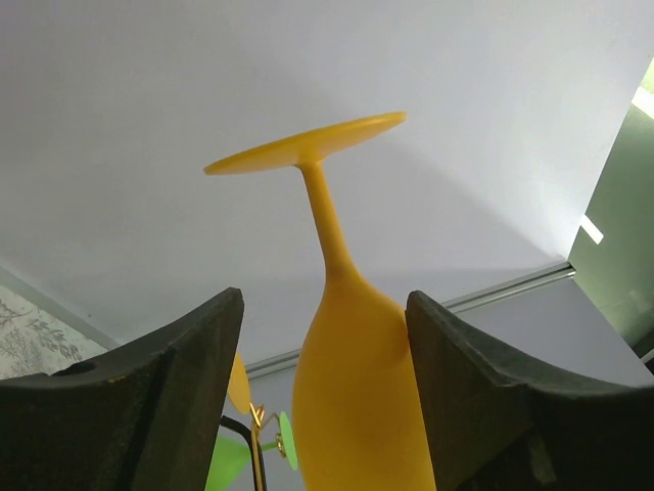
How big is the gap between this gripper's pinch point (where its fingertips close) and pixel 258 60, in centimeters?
33.3

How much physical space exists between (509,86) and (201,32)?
37.5 cm

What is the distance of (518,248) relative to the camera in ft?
2.729

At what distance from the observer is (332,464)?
0.466 ft

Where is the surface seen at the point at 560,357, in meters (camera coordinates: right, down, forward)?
(0.495, 0.228, 0.843)

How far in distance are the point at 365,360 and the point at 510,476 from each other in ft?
0.248

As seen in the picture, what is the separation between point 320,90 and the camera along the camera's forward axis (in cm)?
44.0

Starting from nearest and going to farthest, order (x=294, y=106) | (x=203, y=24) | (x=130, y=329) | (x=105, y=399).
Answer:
(x=105, y=399), (x=203, y=24), (x=294, y=106), (x=130, y=329)

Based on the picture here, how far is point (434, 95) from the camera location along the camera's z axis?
0.484 m

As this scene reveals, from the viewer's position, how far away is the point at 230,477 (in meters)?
0.505

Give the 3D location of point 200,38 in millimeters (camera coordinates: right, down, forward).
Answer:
(-121, -199, 369)

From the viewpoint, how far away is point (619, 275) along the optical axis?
6.245ft

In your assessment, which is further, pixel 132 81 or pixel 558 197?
pixel 558 197

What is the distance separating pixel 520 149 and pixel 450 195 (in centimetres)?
12.3

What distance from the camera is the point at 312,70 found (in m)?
0.420

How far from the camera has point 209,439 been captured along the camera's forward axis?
0.114m

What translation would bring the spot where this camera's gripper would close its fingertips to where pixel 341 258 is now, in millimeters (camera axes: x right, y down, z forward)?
(8, -16, 3)

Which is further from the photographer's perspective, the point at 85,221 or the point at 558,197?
the point at 558,197

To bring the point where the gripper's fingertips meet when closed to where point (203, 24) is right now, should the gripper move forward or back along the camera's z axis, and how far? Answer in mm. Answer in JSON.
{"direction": "forward", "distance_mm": 211}

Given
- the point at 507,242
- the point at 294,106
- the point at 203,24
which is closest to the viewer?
the point at 203,24

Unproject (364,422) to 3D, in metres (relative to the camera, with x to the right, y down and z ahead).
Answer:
(0.012, 0.060, 0.139)

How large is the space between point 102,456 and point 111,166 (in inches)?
18.08

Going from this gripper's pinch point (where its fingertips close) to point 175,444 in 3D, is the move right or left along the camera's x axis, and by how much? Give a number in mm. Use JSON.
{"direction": "left", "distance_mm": 31}

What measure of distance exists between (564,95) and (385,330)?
552 mm

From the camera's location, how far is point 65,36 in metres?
0.342

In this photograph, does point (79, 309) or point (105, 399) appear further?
point (79, 309)

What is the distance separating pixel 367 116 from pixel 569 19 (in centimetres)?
25.6
